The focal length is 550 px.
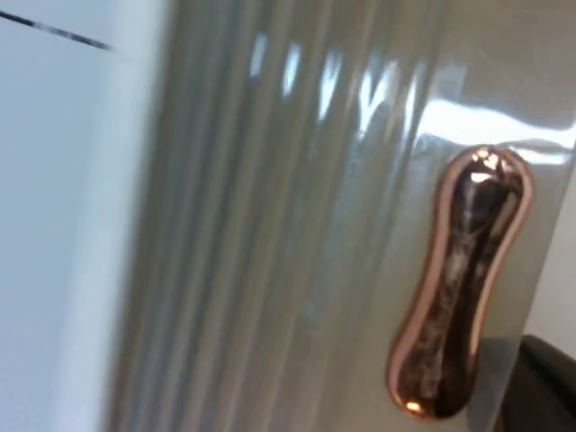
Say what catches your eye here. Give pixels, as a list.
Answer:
- shiny copper-coloured elongated handle (459, 288)
- ribbed translucent lid panel (297, 225)

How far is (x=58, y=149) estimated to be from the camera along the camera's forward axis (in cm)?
30.7

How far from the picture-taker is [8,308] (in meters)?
0.317

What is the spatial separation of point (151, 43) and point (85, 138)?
6.6 cm

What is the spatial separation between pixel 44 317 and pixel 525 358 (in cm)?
29.6

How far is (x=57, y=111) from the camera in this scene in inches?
11.83

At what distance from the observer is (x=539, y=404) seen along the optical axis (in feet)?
0.291

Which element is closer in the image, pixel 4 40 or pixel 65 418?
pixel 4 40

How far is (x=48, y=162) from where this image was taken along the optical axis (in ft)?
1.003

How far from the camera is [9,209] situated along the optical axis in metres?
0.301

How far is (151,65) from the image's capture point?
0.323 meters

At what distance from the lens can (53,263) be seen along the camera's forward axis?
325 mm

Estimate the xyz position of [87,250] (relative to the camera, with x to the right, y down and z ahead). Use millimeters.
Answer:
(-123, 15, 336)

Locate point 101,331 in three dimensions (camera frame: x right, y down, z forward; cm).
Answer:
(-11.9, 6.6, 34.7)

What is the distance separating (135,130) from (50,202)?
63 mm

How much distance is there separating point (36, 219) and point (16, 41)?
0.094m
